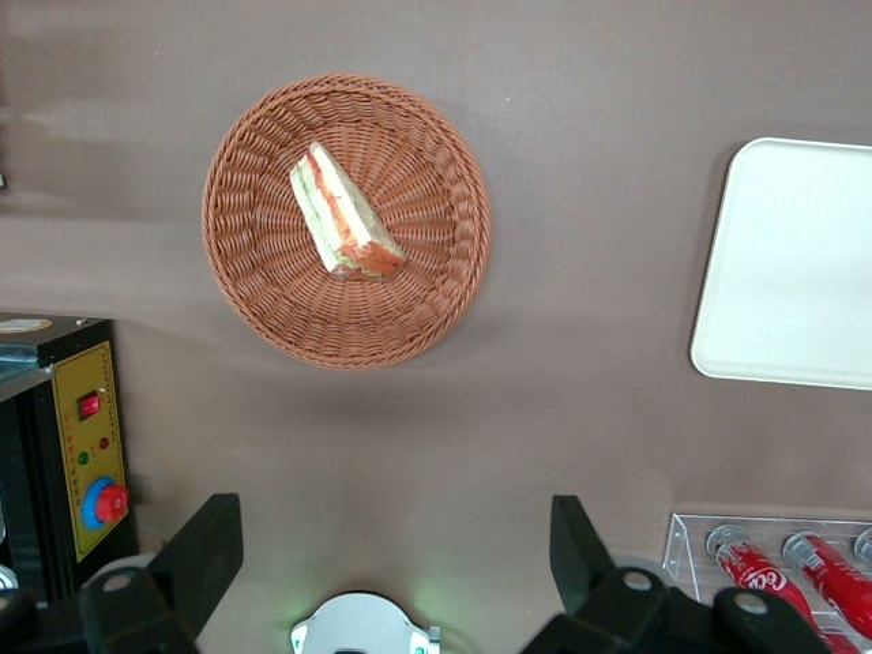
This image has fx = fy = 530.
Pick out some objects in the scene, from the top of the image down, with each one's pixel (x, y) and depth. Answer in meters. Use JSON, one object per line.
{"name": "brown wicker basket", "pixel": [423, 180], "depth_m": 0.556}
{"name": "sandwich", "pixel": [350, 240], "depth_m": 0.464}
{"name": "white tray", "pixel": [788, 289], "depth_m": 0.593}
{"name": "black and yellow machine", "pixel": [64, 514], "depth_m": 0.547}
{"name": "clear plastic bin", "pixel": [687, 560], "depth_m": 0.689}
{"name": "red soda bottle", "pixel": [745, 564], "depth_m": 0.637}
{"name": "red soda bottle", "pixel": [849, 592], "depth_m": 0.610}

